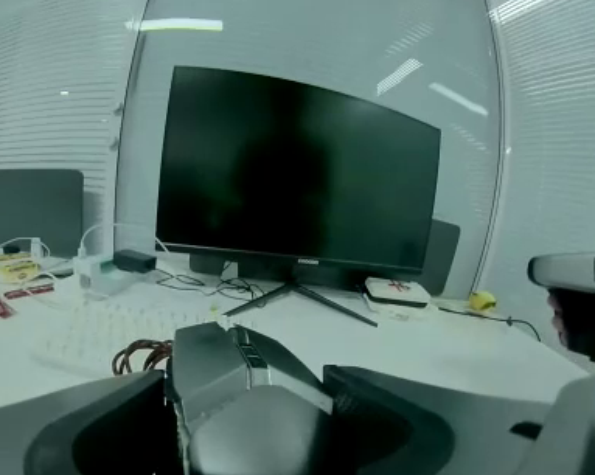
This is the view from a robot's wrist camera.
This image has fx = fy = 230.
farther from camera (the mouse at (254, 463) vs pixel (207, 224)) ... Pixel (207, 224).
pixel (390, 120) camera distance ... 0.499 m.
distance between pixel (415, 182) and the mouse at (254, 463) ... 0.596 m.
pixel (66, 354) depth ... 0.168 m.
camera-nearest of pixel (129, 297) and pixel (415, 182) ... Pixel (129, 297).
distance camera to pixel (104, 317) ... 0.241 m.
